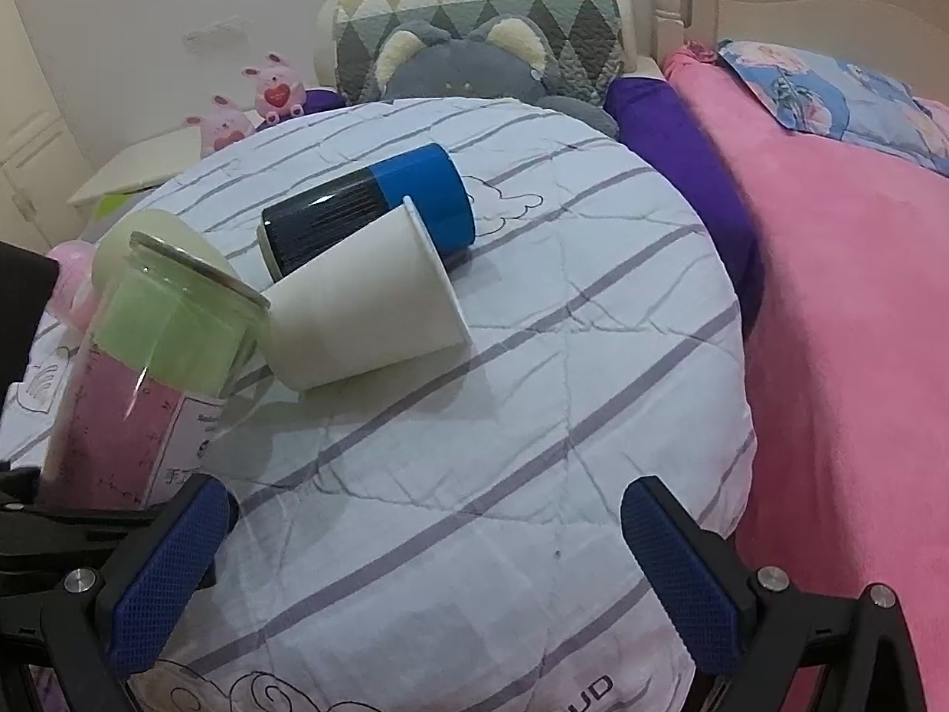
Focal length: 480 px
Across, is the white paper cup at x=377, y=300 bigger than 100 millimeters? no
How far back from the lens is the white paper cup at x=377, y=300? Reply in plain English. The white paper cup at x=377, y=300 sits about 189 millimeters away.
